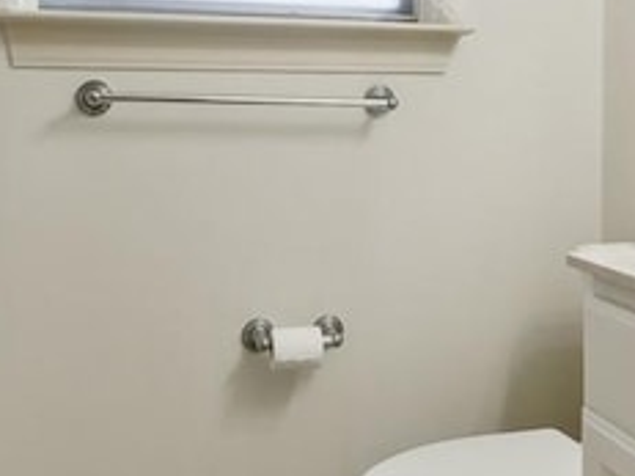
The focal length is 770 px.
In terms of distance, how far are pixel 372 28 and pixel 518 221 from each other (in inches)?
22.7

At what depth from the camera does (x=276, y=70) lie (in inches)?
63.1

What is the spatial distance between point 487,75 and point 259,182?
0.58m

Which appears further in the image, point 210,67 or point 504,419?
point 504,419

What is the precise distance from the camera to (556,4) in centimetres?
174

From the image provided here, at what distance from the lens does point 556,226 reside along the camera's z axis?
71.8 inches

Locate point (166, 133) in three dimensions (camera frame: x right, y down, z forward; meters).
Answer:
(-0.30, -0.22, 1.58)

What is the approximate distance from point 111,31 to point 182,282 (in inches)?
20.7

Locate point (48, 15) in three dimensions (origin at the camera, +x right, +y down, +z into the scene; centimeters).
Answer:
(-50, -42, 143)

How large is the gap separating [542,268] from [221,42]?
3.00ft

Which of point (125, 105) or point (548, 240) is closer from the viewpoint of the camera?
point (125, 105)

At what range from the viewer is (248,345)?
1.67 meters

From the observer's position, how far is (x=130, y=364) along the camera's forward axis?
1.64 m

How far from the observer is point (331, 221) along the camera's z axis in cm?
169

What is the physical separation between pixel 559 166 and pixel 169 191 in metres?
0.91

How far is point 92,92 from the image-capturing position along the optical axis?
1.51m

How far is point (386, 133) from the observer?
1683 millimetres

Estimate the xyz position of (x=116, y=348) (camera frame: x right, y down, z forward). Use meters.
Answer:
(-0.40, 0.21, 1.63)

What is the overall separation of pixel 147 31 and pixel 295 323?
68 cm

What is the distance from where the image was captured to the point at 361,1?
1.68m
